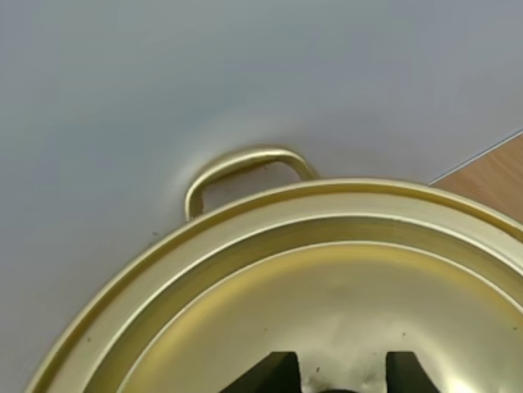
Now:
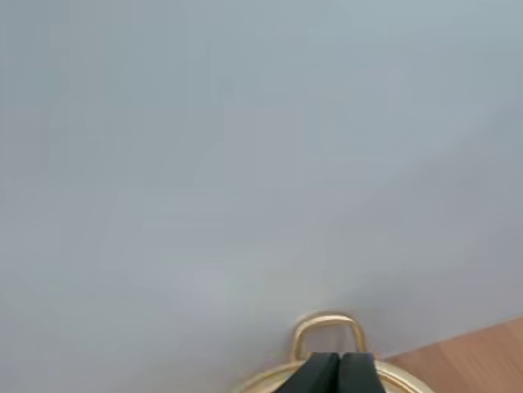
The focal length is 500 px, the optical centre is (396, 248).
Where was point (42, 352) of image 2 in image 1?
out of view
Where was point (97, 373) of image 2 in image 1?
out of view
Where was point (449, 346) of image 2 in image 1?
[479, 169]
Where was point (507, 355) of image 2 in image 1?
out of view
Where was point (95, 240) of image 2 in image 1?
out of view
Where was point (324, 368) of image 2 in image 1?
on the gripper
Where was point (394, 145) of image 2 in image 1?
out of view
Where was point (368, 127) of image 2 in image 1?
out of view
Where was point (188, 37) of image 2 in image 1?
out of view
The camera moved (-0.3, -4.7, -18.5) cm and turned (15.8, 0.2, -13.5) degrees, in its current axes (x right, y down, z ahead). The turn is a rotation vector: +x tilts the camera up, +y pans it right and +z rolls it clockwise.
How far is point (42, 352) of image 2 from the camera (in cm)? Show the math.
Same point in image 1: out of view, so can't triangulate
Estimated depth ≈ 28.2 cm
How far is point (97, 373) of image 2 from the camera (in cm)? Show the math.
Same point in image 1: out of view, so can't triangulate
Estimated depth ≈ 31.5 cm
